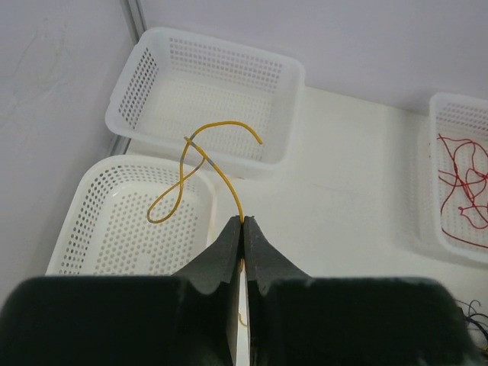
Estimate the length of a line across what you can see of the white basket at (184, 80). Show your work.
Actual size ≈ 35.3 cm
Opposite edges: (119, 79), (294, 124)
Size in the image = √((294 − 119)² + (124 − 79)²) = 181 px
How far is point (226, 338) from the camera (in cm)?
6.0
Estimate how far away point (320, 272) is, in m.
0.58
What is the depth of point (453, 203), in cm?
63.9
